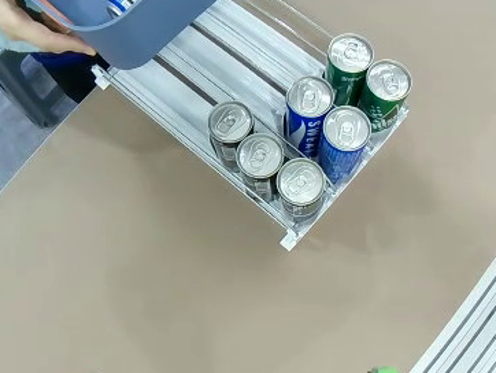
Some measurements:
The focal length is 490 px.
<question>Hey, how wide's the proffered blue-and-white can located at (x=311, y=93)?
A. 1.5 inches
B. 0.8 inches</question>
<answer>A</answer>
<question>Give me the range from the camera to the proffered blue-and-white can located at (x=311, y=93).
A. 184.1 inches
B. 20.3 inches
C. 88.3 inches
D. 42.4 inches</question>
<answer>B</answer>
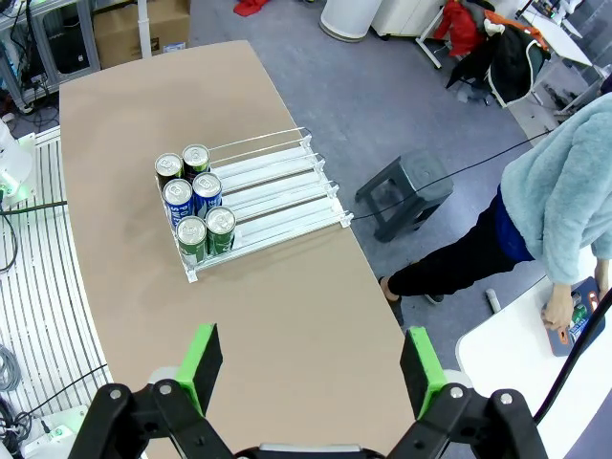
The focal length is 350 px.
<question>Hey, how wide's the green can located at (x=220, y=217)?
A. 3.9 inches
B. 0.8 inches
C. 1.8 inches
D. 0.4 inches</question>
<answer>C</answer>
<question>Give me the range from the camera to the blue-and-white can located at (x=177, y=190).
A. 22.4 inches
B. 13.9 inches</question>
<answer>A</answer>
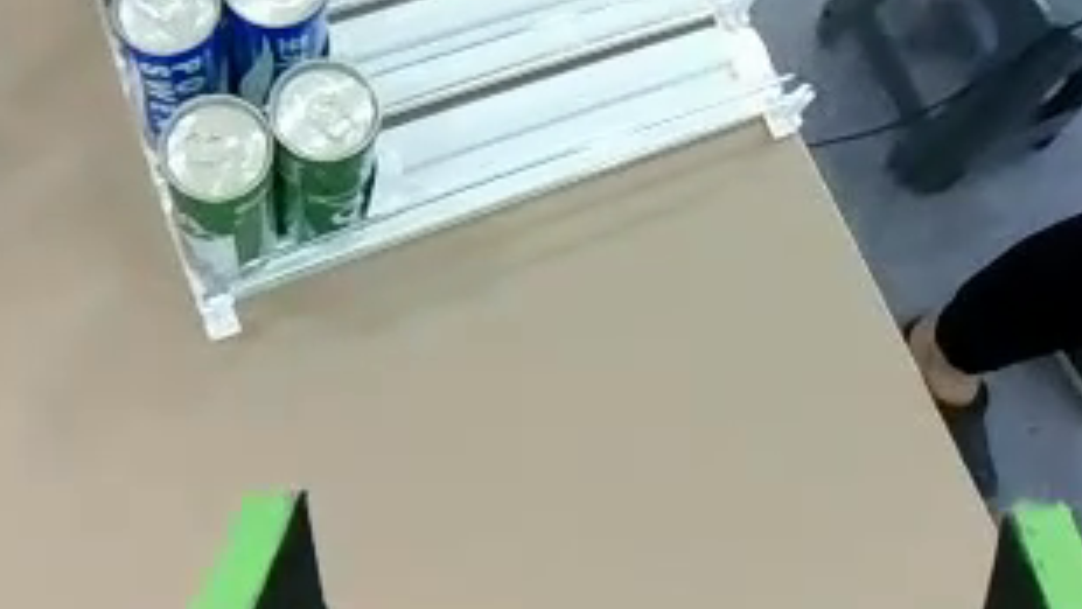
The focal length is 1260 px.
<question>Give me the range from the camera to the green can located at (x=327, y=113).
A. 22.5 inches
B. 15.2 inches</question>
<answer>A</answer>
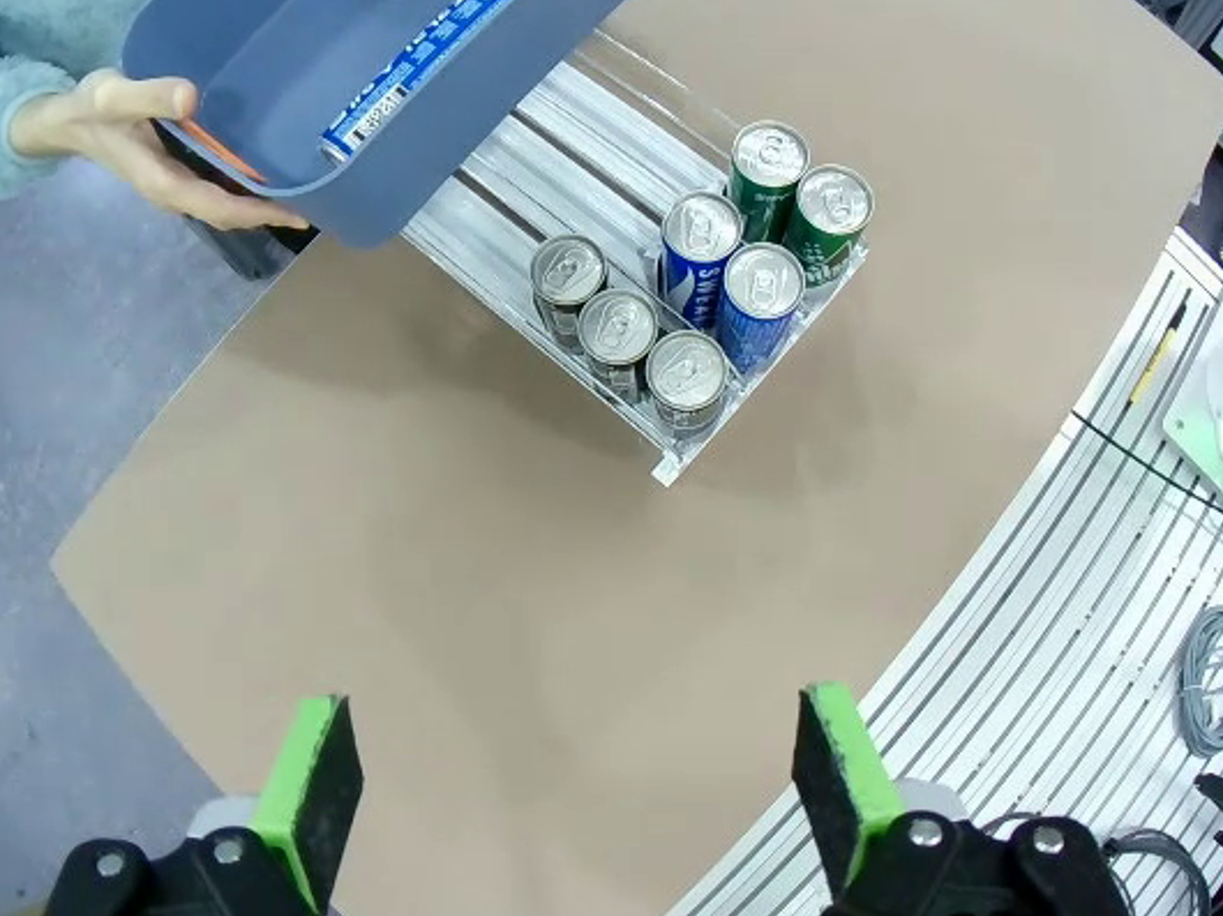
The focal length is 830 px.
<question>Give me the range from the camera to the proffered blue-and-white can located at (x=704, y=222).
A. 37.2 inches
B. 20.3 inches
C. 11.1 inches
D. 68.0 inches</question>
<answer>B</answer>
